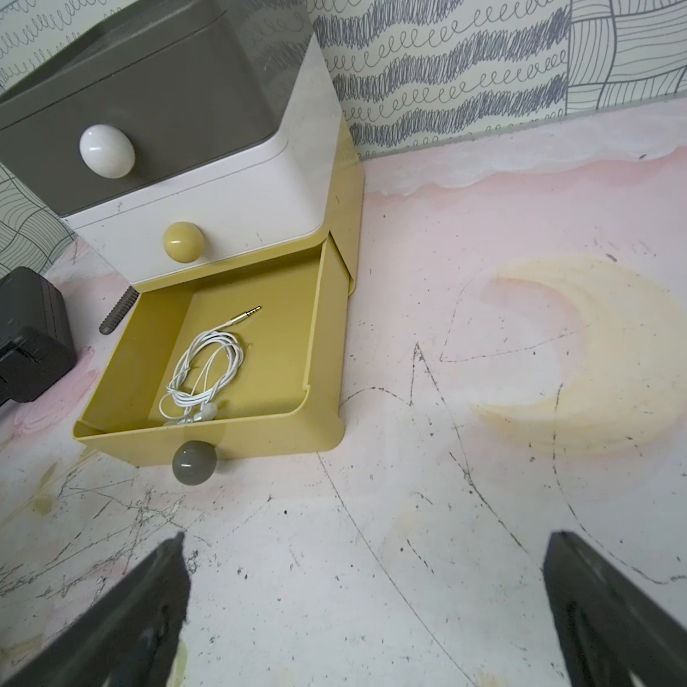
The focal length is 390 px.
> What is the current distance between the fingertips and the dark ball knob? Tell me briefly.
8.1 inches, roughly.
